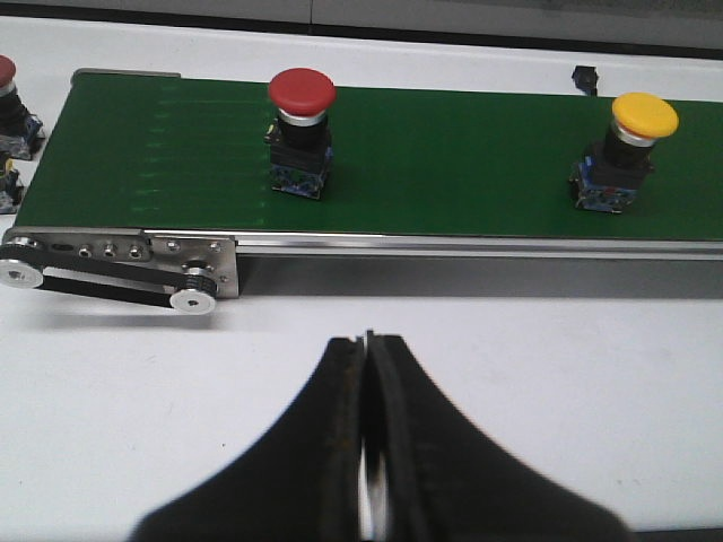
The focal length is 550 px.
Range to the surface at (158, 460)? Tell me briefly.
Somewhere near 31.9 centimetres.
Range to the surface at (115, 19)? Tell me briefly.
Somewhere near 57.9 centimetres.
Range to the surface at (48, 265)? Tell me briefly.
Somewhere near 31.6 centimetres.
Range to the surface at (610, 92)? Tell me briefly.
Somewhere near 58.7 centimetres.
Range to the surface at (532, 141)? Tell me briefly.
Somewhere near 41.8 centimetres.
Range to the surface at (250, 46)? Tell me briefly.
Somewhere near 57.4 centimetres.
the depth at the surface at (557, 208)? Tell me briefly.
37.7 centimetres or so.
